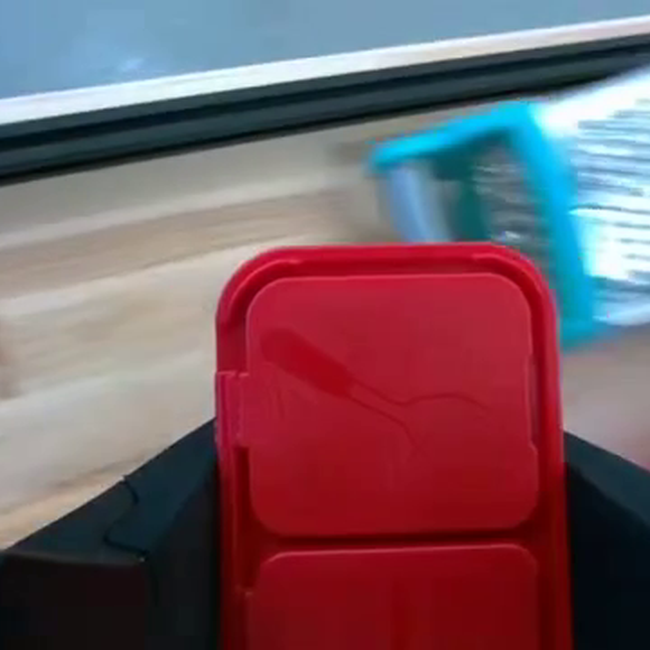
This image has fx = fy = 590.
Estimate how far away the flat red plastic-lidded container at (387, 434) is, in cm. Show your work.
True size ≈ 4.5 cm
Opposite edges: (220, 450), (563, 445)
Size in pixels = √((563 - 220)² + (450 - 445)²) = 343 px
Depth = focal length × true size / size in pixels = 590 × 4.5 / 343 = 7.7 cm
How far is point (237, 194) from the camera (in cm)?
29.6
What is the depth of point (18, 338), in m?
0.261
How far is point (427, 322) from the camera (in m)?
0.075
